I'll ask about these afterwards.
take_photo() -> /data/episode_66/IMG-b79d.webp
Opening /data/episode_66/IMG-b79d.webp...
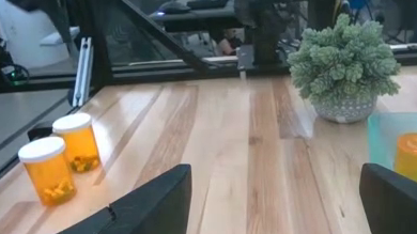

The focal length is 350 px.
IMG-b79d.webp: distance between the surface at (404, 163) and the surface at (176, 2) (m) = 1.255
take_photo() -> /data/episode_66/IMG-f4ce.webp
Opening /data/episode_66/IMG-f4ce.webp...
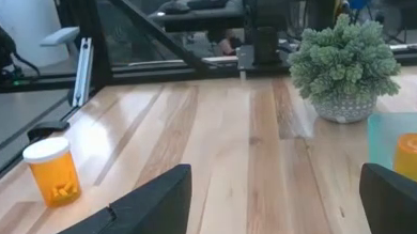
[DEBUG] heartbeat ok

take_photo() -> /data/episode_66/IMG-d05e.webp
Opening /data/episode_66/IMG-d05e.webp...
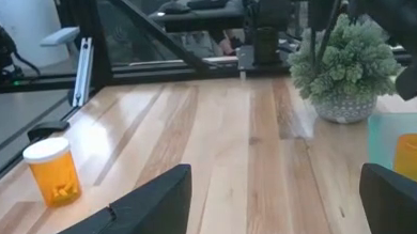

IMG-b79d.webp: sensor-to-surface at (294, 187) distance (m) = 0.377
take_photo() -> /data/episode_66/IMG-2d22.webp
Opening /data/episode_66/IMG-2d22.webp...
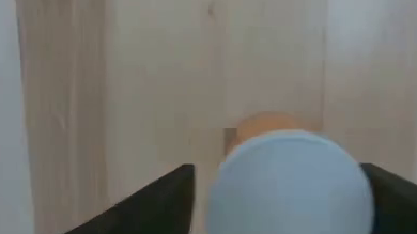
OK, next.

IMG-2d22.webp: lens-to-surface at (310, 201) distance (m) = 0.088
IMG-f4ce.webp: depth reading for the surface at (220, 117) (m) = 0.571
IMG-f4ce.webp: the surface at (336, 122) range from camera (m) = 0.501
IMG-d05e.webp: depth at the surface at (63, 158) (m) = 0.385
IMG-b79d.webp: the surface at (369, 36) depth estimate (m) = 0.440
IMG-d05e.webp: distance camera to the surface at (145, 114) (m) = 0.624
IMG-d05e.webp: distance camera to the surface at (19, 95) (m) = 0.821
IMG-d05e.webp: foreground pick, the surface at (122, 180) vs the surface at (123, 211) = surface at (123, 211)
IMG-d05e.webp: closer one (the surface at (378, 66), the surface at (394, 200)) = surface at (394, 200)
